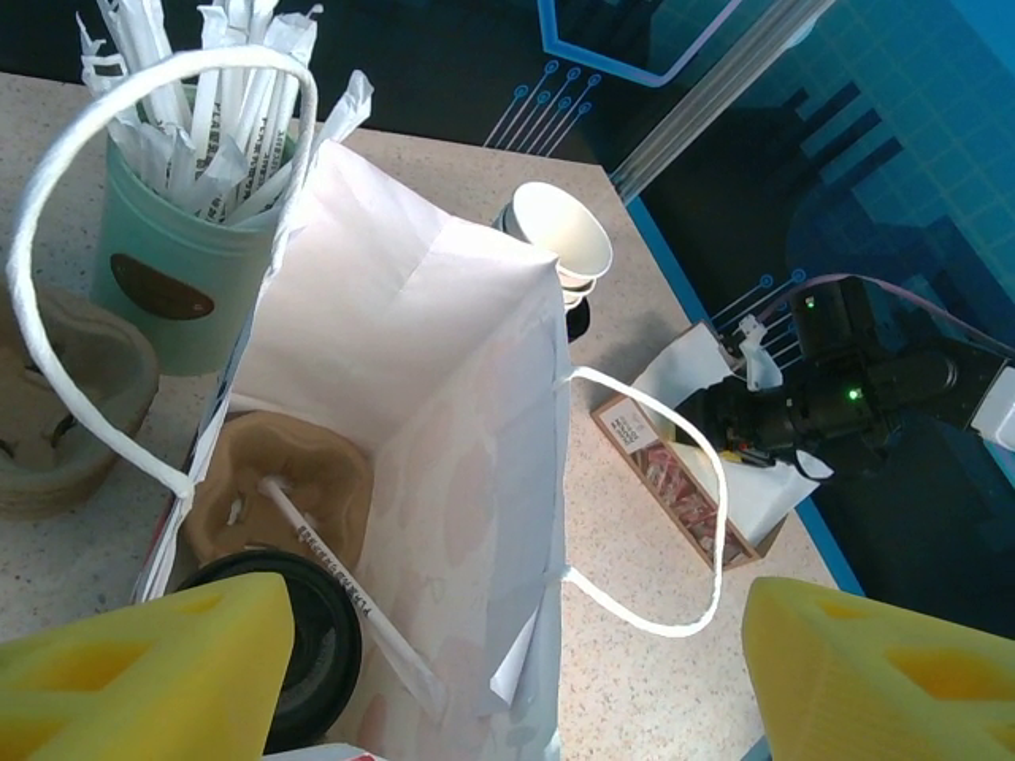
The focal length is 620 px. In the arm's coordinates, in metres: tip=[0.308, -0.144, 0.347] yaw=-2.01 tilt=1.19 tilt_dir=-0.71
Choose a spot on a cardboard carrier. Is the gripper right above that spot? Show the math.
Cardboard carrier: pixel (302, 476)
Spot straight below the gripper: (162, 759)
Offset right in the picture ≈ 0.034 m
Offset up in the picture ≈ 0.167 m
Picture right, in the arm's axes = (cos(yaw), sin(yaw)) = (cos(-2.01), sin(-2.01)) = (-0.425, -0.905)
Picture up, in the arm's axes = (-sin(yaw), cos(yaw)) = (0.905, -0.425)
Move = offset right × picture right + offset up × picture up = 0.034 × (-0.425, -0.905) + 0.167 × (0.905, -0.425) = (0.137, -0.102) m
New position = tip + move = (0.308, -0.144) + (0.137, -0.102) = (0.445, -0.246) m
Distance to move = √(0.137² + (-0.102)²) = 0.171 m
Lined up (within 0.02 m)? 0.171 ≥ 0.02, so no
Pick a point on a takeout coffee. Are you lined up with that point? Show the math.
Takeout coffee: pixel (327, 649)
Spot straight below the gripper: (162, 759)
Offset right in the picture ≈ 0.037 m
Offset up in the picture ≈ 0.036 m
Picture right, in the arm's axes = (cos(yaw), sin(yaw)) = (cos(-2.01), sin(-2.01)) = (-0.425, -0.905)
Picture up, in the arm's axes = (-sin(yaw), cos(yaw)) = (0.905, -0.425)
Move = offset right × picture right + offset up × picture up = 0.037 × (-0.425, -0.905) + 0.036 × (0.905, -0.425) = (0.017, -0.049) m
New position = tip + move = (0.308, -0.144) + (0.017, -0.049) = (0.325, -0.193) m
Distance to move = √(0.017² + (-0.049)²) = 0.052 m
Lined up (within 0.02 m)? 0.052 ≥ 0.02, so no
